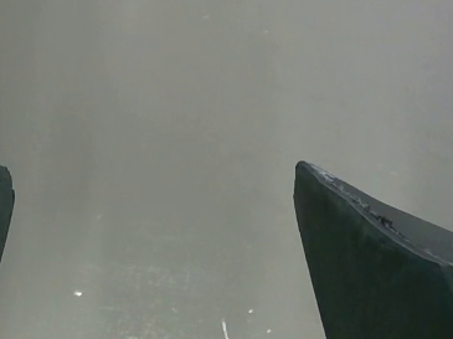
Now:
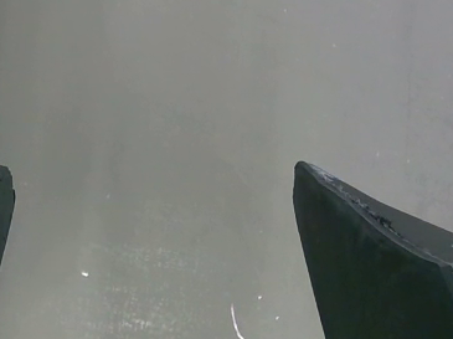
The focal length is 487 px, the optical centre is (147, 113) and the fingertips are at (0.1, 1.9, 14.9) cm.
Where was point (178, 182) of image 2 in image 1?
[168, 199]
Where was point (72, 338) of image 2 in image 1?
out of view
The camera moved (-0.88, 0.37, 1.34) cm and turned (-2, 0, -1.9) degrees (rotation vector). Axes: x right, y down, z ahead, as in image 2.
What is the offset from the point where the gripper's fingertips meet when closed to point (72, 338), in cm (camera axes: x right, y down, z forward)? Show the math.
Same point in image 1: out of view, so can't triangulate
Estimated depth ≈ 28.7 cm
Right of the camera ≈ -4.5 cm
Down from the camera ≈ 13.4 cm
From the fingertips = (right, down, depth) − fingertips = (-4.5, 13.4, 28.7) − (0.1, 1.9, 14.9) = (-4.6, 11.5, 13.8) cm
Is that point where the fingertips would close? no
